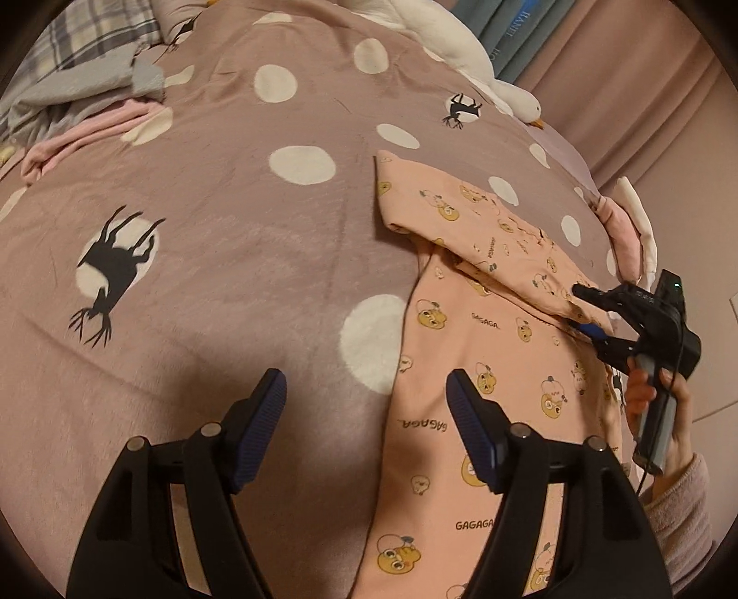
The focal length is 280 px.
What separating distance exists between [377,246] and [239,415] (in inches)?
6.82

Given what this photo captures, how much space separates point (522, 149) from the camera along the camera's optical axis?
444 millimetres

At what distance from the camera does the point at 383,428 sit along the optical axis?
15.2 cm

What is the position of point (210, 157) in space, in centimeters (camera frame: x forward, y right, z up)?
(20.4, -14.7, 13.2)

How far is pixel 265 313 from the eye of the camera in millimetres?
160

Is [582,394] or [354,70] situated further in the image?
[354,70]

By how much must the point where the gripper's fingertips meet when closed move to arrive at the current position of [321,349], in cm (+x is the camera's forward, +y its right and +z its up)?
(3.2, -2.9, 0.6)

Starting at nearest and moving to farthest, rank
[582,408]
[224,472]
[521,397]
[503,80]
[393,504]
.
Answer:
[224,472], [393,504], [521,397], [582,408], [503,80]

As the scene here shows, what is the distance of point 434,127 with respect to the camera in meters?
0.405

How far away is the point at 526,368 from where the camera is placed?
0.224 meters

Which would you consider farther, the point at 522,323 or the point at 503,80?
the point at 503,80

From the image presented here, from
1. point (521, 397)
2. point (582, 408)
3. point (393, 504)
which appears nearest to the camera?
point (393, 504)

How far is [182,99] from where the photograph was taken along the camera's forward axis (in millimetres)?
220

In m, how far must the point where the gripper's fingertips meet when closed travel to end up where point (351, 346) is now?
0.043

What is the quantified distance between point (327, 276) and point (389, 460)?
125 millimetres

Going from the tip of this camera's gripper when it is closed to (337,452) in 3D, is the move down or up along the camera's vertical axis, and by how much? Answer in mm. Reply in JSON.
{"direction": "down", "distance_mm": 46}

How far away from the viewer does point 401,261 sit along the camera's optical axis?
0.746ft

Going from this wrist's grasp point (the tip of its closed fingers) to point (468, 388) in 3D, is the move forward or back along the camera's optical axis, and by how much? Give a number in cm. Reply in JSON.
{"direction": "back", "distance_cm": 3.1}

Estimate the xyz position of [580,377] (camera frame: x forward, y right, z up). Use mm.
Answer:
(258, 251, -91)

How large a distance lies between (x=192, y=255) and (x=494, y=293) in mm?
258

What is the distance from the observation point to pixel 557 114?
2.901 feet

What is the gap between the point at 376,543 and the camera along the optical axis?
109 mm

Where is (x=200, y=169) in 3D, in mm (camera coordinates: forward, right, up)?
(193, -146, 113)

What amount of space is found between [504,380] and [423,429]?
3.64 inches

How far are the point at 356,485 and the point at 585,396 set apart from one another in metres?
0.283

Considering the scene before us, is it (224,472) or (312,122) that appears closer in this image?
(224,472)

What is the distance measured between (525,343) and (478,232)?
0.131 m
